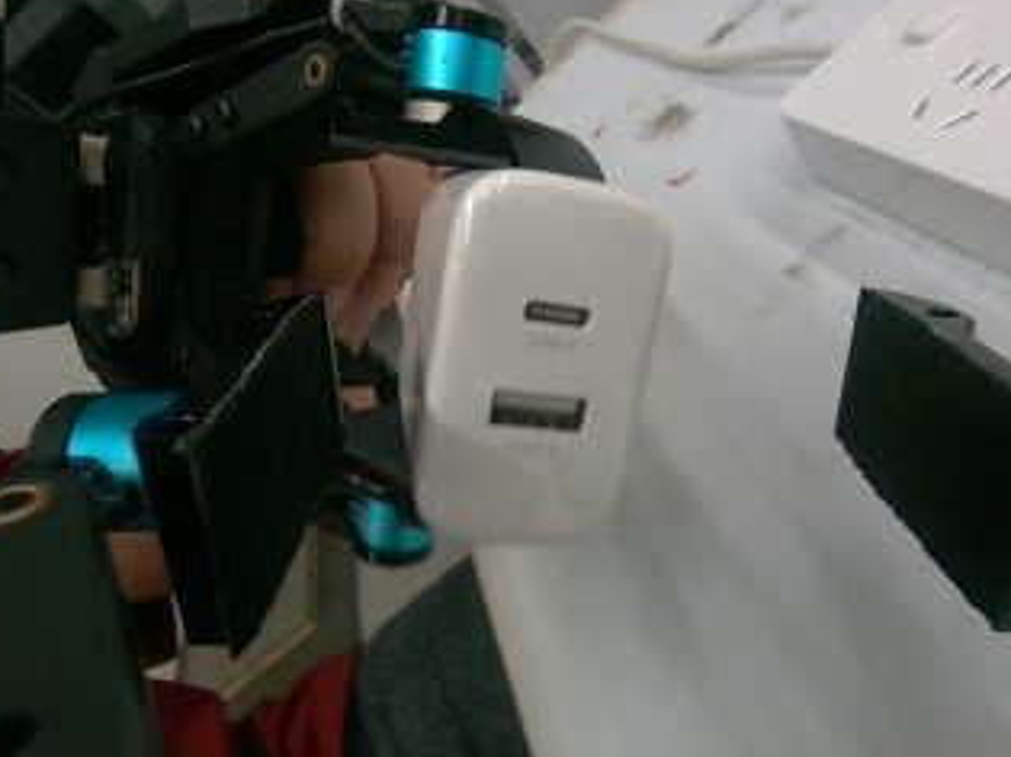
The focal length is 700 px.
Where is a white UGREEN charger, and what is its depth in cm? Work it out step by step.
Location: (544, 248)
Edges: (491, 540), (557, 177)
Size in the image = √((557 - 491)² + (540 - 177)²) = 369 px
Physical size ≈ 5.9 cm
Depth = focal length × physical size / size in the image = 700 × 5.9 / 369 = 11.2 cm
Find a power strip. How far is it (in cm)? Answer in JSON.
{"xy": [1006, 117], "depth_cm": 17.0}
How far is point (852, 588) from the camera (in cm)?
15.6
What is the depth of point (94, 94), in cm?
16.0
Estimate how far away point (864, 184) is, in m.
0.213
